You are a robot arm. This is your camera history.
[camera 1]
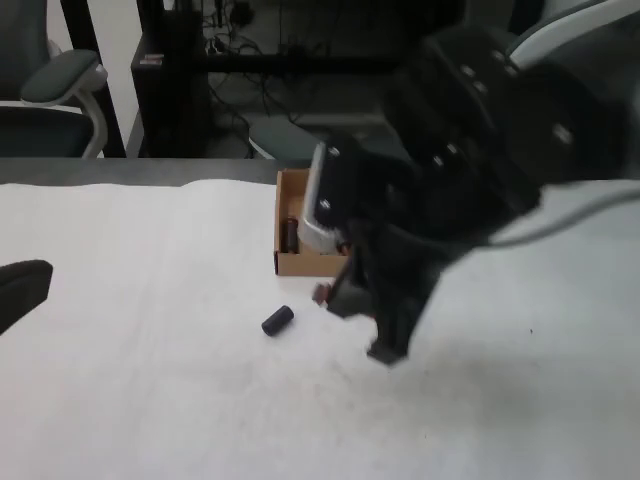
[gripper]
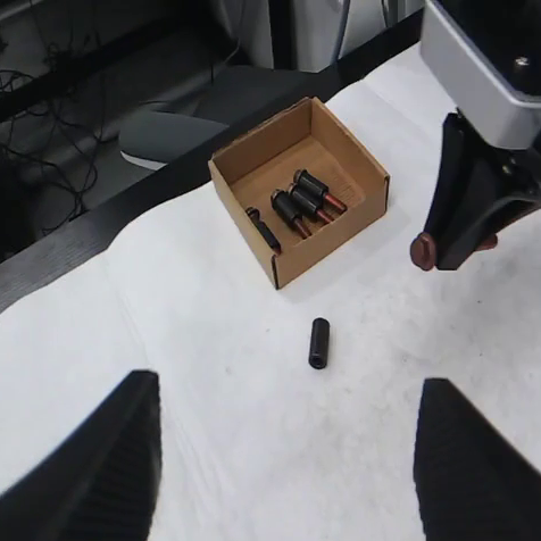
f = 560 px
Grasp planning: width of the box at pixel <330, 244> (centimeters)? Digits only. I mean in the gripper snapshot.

15.1

